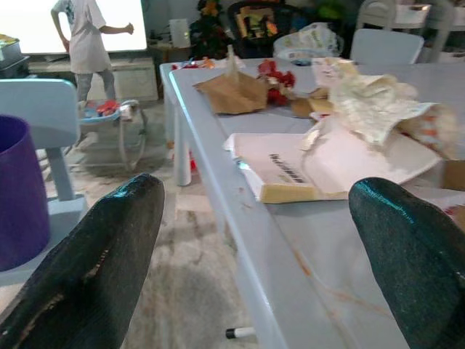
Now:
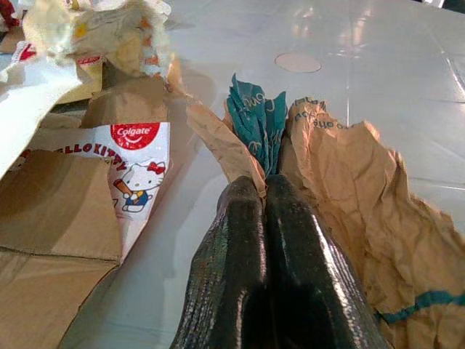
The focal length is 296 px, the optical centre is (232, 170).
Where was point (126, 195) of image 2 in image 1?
out of view
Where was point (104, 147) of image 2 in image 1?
out of view
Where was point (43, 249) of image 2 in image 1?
out of view
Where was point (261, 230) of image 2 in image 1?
on the gripper
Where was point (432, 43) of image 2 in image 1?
out of view
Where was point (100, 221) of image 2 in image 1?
out of view
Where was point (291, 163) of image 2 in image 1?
out of view
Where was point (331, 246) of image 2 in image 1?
out of view
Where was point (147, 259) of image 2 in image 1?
out of view
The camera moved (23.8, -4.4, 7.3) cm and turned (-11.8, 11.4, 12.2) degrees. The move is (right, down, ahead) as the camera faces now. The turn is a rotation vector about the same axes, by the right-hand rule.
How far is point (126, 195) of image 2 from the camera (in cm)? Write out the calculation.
In image 1: out of view, so can't triangulate
Depth by eye ≈ 15.2 cm
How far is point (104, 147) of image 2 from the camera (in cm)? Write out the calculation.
In image 1: out of view, so can't triangulate
Depth by eye ≈ 17.5 cm
